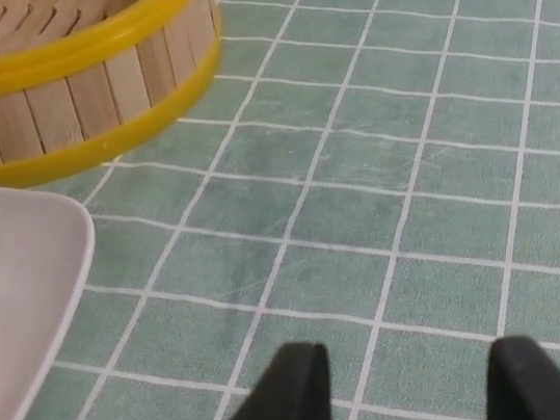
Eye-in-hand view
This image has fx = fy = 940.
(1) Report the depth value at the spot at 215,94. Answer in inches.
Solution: Roughly 19.9 in from the viewpoint.
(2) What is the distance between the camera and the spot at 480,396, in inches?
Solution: Its depth is about 13.4 in.
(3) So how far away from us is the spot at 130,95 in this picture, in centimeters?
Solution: It's 46.0 cm away.
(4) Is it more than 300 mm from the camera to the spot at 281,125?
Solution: Yes
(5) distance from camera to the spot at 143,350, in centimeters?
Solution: I'd estimate 37.6 cm.
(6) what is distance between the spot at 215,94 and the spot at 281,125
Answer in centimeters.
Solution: Close to 4.7 cm.
